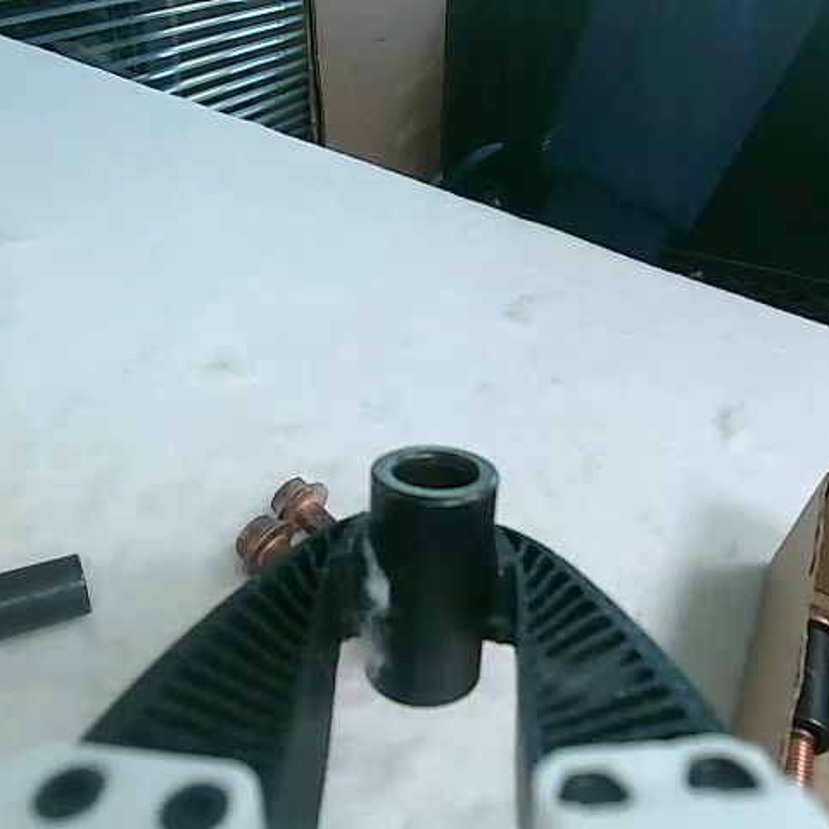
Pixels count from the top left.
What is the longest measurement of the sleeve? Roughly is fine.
4 centimetres
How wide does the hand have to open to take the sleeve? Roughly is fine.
2 centimetres
